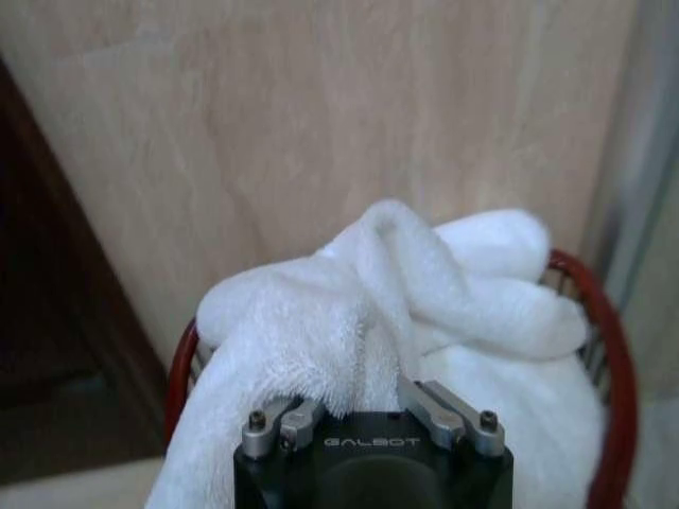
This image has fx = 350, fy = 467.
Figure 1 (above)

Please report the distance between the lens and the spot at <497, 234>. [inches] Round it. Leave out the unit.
12
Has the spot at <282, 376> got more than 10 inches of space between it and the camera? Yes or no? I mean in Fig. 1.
no
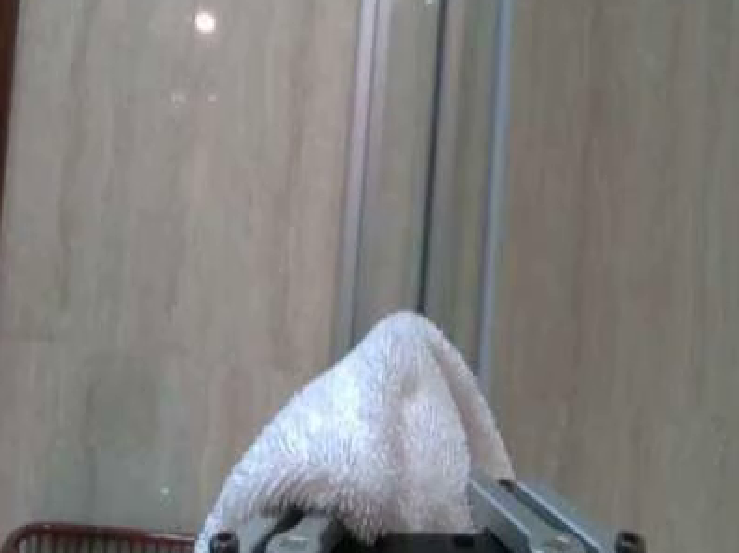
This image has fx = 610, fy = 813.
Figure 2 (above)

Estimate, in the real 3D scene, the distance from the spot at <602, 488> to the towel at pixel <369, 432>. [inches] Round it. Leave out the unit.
40
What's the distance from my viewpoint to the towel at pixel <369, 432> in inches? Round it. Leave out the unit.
6
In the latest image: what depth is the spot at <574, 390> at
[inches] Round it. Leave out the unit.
42
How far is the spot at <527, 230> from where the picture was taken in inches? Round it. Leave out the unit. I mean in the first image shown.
12
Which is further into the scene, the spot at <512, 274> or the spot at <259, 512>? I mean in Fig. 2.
spot at <512, 274>
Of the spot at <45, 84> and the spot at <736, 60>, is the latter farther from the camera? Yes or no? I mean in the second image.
yes
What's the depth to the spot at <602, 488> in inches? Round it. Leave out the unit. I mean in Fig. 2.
42
